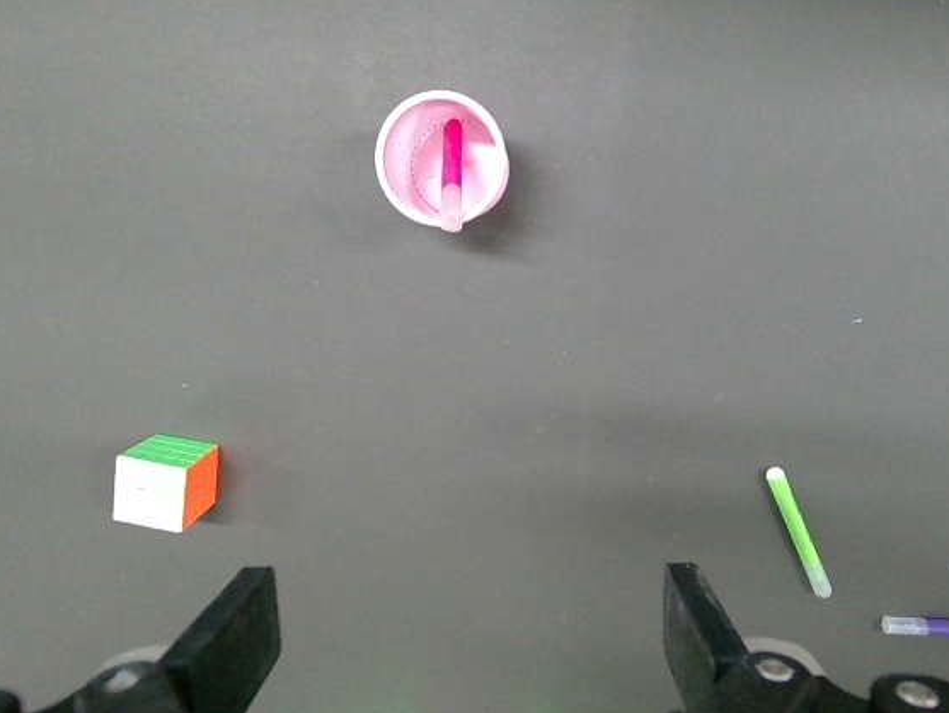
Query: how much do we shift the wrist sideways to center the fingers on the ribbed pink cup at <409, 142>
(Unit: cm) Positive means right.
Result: -7.1
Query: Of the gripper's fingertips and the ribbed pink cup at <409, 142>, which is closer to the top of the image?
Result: the ribbed pink cup at <409, 142>
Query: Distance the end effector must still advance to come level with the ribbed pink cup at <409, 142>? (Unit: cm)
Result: 36.0
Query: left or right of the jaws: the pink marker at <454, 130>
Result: left
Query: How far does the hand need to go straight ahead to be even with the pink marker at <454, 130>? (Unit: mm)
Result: 363
